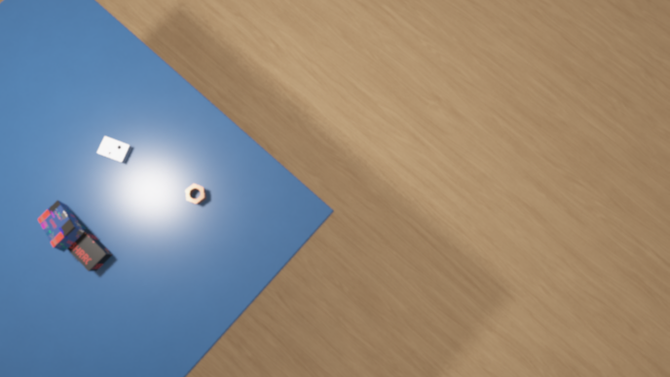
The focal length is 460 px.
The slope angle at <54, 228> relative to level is 27°.
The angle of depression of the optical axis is 79°.
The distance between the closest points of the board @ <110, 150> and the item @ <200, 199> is 159 mm.
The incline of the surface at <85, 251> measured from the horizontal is 0°.
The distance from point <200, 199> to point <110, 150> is 232 mm.
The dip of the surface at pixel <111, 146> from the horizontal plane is 0°.
